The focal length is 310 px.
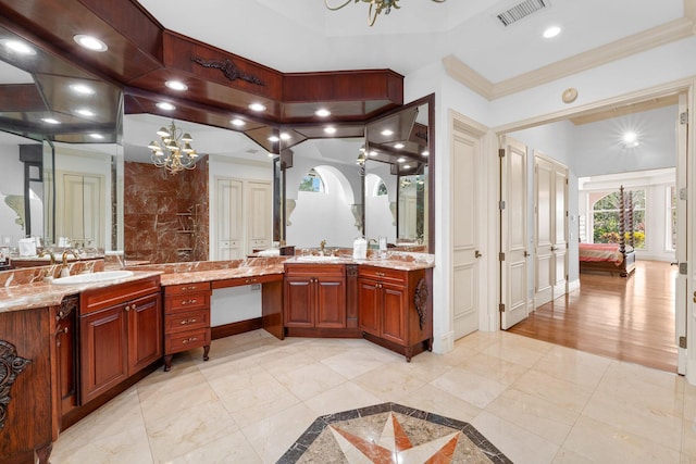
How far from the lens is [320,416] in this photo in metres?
2.06

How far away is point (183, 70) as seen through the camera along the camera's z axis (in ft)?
8.29

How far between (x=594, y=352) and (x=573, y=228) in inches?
146

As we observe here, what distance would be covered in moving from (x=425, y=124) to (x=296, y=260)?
2.03 m

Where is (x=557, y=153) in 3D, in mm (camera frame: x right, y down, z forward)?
(3560, -1331, 5242)

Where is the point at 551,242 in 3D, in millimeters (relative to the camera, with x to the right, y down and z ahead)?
(3312, 177, 5008)

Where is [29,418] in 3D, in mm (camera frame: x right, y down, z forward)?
(-1653, 972, 1602)

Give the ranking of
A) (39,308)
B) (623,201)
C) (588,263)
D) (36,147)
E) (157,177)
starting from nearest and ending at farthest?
(39,308) < (36,147) < (157,177) < (588,263) < (623,201)

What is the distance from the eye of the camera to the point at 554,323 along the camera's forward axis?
13.0 feet

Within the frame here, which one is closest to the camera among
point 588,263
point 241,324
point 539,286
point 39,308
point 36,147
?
point 39,308

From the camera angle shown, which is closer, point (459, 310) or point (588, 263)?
point (459, 310)

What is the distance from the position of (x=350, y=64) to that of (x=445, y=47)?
89 cm

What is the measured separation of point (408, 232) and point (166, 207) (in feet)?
8.18

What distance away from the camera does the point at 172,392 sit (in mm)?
2357

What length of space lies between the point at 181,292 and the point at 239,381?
934 mm

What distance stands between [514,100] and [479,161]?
736mm

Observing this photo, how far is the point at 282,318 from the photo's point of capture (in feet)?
11.0

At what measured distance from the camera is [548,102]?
10.4ft

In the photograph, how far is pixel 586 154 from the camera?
19.0ft

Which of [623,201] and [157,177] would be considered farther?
[623,201]

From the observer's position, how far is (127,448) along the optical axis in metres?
1.78

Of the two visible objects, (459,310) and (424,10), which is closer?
(424,10)

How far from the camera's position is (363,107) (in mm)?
3330
